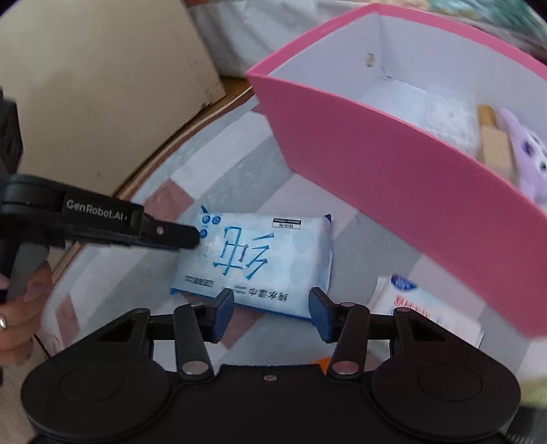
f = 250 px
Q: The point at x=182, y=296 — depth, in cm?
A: approx. 20.6 centimetres
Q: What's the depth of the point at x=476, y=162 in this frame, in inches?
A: approx. 2.9 inches
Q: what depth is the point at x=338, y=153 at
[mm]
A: approx. 156 millimetres
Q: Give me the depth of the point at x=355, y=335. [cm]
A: approx. 7.2 centimetres
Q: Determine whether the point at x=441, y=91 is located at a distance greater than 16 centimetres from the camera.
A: yes
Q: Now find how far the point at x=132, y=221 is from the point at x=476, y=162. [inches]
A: approx. 6.4 inches
